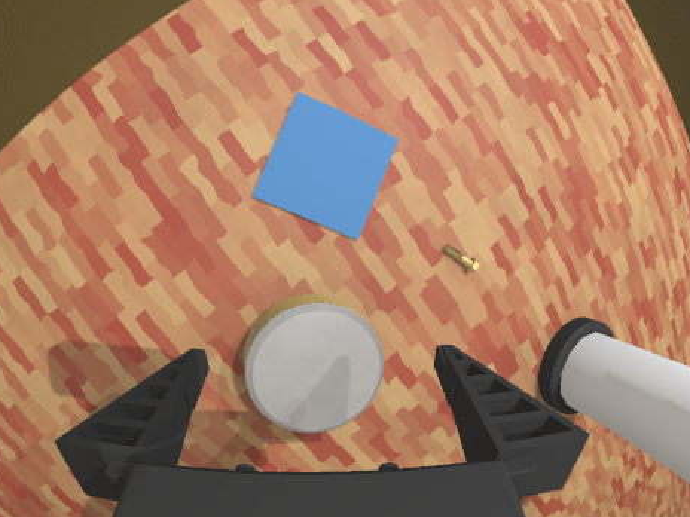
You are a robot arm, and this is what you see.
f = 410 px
what depth is the can near (313, 363) at
(Unit: cm) Digits only.
Answer: 23.4
What's the distance to the bolt near (469, 262) from the camera position (cm)? Digits only.
Answer: 28.6
Which is closer: the spot at (620, 318), the tile near (326, 167)?
Answer: tile near (326, 167)
Distance of the spot at (103, 378) from the lens (cm)? Digits only.
Answer: 23.4
Give me the range from the camera to the spot at (134, 327). (Unit: cm) Digits only.
Answer: 23.8
Estimate how far from the lens the spot at (626, 511) is. (Unit: cm) Digits only.
Answer: 42.1
What's the distance to the spot at (591, 76) from the camera position (cm)? Digits only.
Answer: 31.4
Does the spot at (402, 425) or the spot at (201, 171) sit farther from the camera?
Answer: spot at (402, 425)
